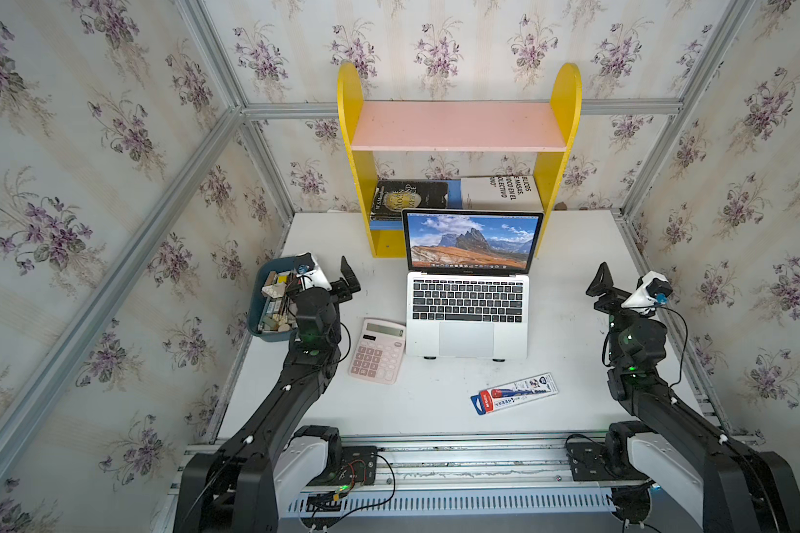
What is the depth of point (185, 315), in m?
0.784
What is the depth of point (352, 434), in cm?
78.9
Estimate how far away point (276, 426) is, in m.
0.471
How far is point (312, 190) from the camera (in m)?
1.200
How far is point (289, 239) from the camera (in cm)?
115.6
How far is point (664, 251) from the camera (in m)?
1.096
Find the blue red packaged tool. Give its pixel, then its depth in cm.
(525, 390), 83.6 cm
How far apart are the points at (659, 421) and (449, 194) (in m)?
0.746
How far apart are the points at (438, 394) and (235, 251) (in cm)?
66.2
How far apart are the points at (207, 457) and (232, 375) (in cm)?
58.3
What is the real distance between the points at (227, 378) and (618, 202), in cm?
132.3
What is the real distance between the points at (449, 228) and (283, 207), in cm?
71.9
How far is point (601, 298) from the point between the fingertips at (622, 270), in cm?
9.6
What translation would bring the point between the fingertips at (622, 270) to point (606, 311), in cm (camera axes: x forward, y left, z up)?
-3.3, 5.0, -8.3
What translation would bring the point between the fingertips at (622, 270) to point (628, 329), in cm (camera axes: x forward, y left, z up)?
-15.4, 6.5, -9.4
